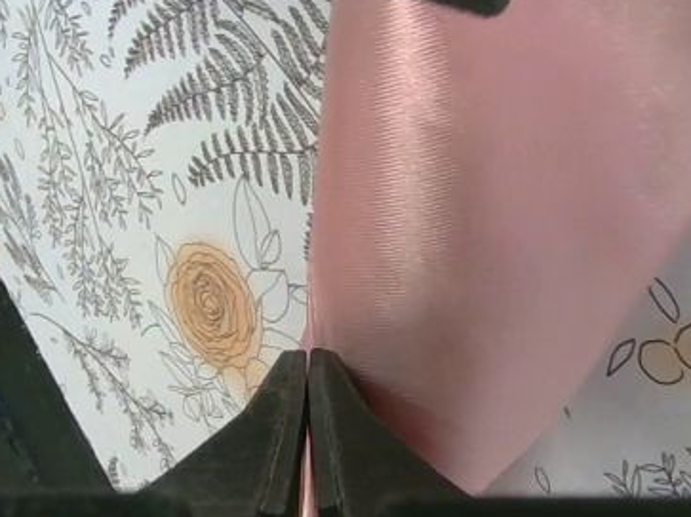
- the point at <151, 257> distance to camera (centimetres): 23
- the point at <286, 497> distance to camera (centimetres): 8
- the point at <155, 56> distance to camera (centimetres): 21
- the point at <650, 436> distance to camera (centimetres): 15
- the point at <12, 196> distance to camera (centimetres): 28
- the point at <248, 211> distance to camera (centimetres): 20
